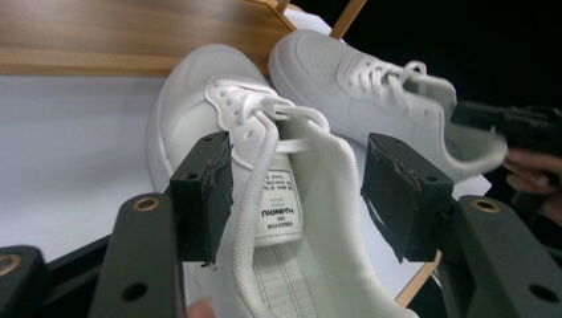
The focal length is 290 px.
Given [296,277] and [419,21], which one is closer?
[296,277]

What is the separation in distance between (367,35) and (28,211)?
1304 mm

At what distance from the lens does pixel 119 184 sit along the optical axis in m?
0.194

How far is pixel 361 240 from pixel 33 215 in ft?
0.594

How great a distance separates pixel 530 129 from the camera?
0.913ft

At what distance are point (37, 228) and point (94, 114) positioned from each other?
0.313 ft

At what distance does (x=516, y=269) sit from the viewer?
0.054 m

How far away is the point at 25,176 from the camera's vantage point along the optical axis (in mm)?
170

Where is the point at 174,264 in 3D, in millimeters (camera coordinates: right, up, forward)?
(-21, -21, 56)

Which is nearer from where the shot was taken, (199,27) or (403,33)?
(199,27)

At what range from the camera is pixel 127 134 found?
8.72 inches

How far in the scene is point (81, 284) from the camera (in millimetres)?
62

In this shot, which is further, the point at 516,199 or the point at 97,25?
the point at 516,199

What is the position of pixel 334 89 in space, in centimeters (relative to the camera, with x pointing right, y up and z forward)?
(6.0, 7.5, 31.2)

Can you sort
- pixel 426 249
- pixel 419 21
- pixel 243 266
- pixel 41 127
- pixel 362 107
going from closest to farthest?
pixel 426 249
pixel 243 266
pixel 41 127
pixel 362 107
pixel 419 21

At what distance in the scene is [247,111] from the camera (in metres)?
0.145

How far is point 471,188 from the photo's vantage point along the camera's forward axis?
45.7 centimetres

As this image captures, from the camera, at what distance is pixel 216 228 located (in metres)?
0.086

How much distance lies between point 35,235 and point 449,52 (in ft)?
4.100

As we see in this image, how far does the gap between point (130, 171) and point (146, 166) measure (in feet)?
0.040

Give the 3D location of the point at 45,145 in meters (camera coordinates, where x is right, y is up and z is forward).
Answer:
(-0.153, 0.009, 0.186)

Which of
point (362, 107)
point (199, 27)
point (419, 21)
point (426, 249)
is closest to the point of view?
point (426, 249)

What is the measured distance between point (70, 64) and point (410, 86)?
323mm
